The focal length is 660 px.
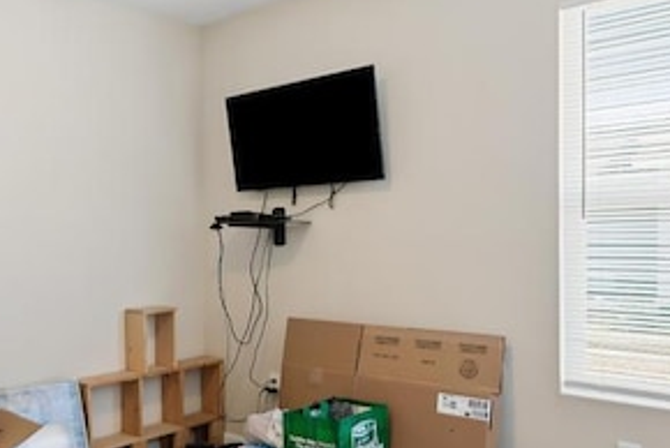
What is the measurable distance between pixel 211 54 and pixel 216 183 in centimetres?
78

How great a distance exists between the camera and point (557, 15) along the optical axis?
2.91 metres

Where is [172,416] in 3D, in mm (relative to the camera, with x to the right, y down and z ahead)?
(-939, 1110, 3619)

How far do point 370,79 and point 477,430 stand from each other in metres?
1.63

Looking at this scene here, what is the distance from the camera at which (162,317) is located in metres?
3.58

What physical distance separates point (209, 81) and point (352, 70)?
3.52 ft

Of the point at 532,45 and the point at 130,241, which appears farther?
the point at 130,241

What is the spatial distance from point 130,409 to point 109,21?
6.92 feet

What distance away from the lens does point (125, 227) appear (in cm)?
349

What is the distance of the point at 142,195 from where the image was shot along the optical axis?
3.59 meters

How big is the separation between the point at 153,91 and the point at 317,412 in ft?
6.55

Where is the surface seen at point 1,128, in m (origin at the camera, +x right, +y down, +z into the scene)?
(-1.58, -0.46, 2.88)

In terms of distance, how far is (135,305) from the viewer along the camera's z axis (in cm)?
352

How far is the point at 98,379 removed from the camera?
10.5 ft

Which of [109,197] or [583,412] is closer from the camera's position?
[583,412]

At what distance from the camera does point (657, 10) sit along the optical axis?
9.12 feet

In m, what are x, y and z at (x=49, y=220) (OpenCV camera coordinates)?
(-1.43, -0.02, 3.09)

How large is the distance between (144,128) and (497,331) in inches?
82.8

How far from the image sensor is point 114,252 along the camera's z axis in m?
3.42

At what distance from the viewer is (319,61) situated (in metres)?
3.51
